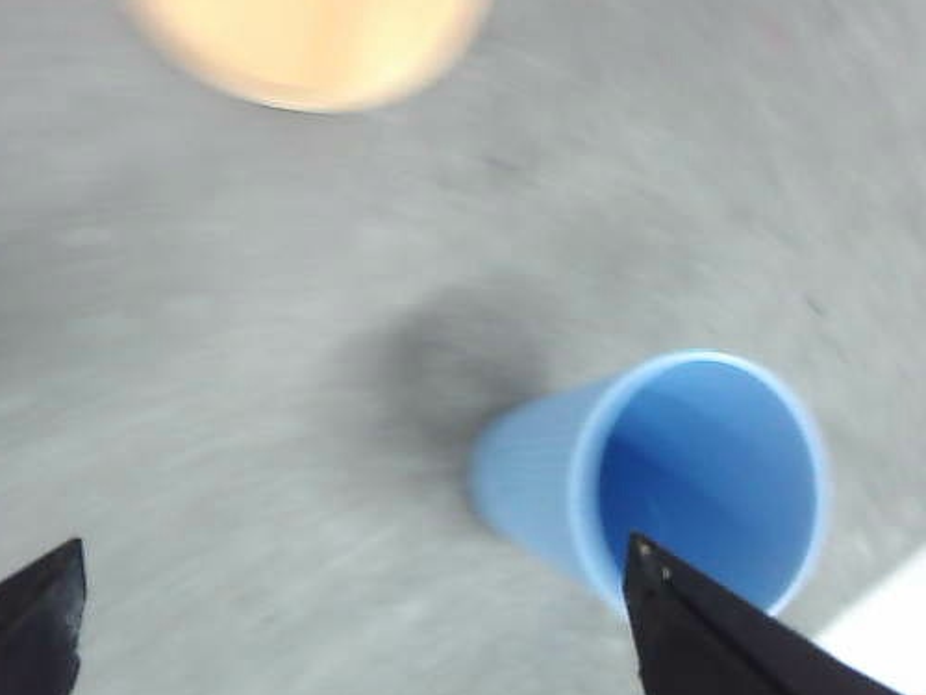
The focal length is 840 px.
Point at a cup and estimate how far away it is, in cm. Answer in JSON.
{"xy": [689, 451], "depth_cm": 30.2}
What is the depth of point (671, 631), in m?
0.107
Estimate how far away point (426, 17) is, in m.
0.353
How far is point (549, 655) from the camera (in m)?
0.347
